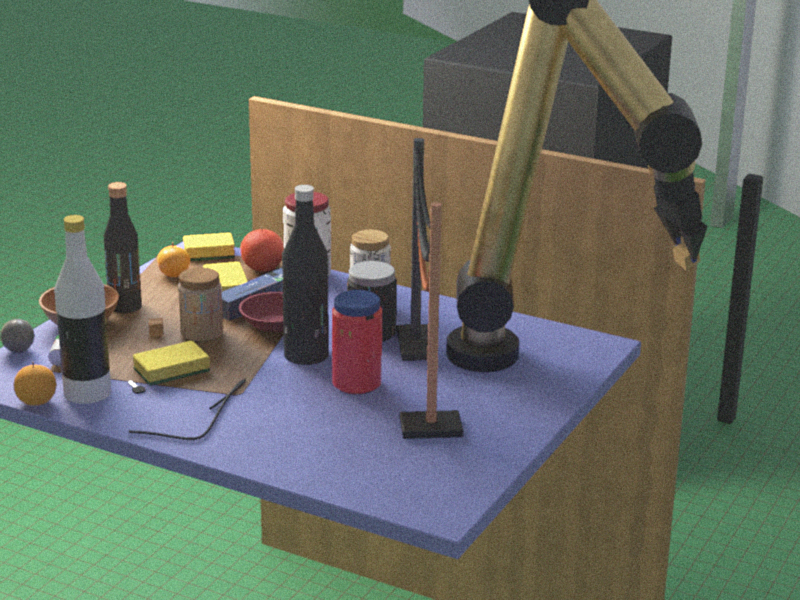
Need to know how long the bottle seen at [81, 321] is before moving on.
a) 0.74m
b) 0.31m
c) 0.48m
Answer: b)
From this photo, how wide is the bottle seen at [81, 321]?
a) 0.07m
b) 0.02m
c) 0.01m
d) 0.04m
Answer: a)
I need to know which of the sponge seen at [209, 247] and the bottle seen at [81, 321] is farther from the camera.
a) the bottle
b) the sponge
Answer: b)
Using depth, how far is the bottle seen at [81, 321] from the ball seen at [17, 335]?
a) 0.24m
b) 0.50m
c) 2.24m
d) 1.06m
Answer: a)
